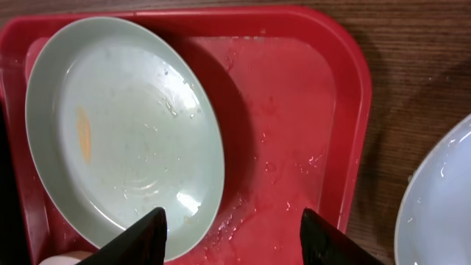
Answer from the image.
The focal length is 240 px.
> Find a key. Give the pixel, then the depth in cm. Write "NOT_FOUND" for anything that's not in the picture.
NOT_FOUND
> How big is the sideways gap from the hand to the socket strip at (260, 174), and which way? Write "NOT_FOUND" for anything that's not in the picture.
NOT_FOUND
